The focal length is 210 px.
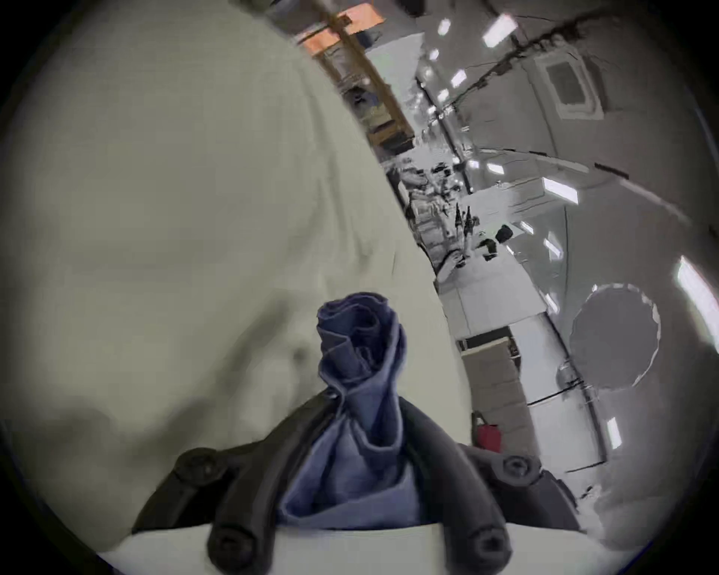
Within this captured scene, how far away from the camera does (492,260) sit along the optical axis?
3.324m

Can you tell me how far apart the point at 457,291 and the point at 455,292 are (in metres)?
0.038

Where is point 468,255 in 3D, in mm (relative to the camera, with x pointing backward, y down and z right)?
(-2308, -395, 1287)

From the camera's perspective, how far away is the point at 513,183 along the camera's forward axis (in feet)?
14.512

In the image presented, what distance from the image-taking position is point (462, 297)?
318.7 centimetres

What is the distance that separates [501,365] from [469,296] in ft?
7.309

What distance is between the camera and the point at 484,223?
16.815 ft

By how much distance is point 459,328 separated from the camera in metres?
2.896

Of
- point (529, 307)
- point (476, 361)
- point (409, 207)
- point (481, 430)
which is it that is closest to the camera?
point (481, 430)

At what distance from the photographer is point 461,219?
2.412 m

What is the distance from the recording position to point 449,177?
10.396 feet

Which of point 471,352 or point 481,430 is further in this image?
point 471,352

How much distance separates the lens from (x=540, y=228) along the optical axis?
5994mm

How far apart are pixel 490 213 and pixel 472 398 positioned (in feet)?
18.433

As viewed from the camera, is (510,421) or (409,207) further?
(409,207)

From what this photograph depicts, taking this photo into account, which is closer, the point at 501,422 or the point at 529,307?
the point at 501,422

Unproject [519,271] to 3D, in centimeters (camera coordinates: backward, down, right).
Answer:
(-285.8, -28.0, 260.8)

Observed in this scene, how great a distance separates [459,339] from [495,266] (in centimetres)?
150.4

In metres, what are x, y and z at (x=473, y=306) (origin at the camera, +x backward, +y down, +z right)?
(-2.966, 0.278, 1.747)

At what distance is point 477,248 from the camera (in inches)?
89.98

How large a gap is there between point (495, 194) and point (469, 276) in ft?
10.730

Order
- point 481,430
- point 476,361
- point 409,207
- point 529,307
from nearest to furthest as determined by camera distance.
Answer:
1. point 481,430
2. point 476,361
3. point 529,307
4. point 409,207

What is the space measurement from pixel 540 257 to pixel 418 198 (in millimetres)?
6548
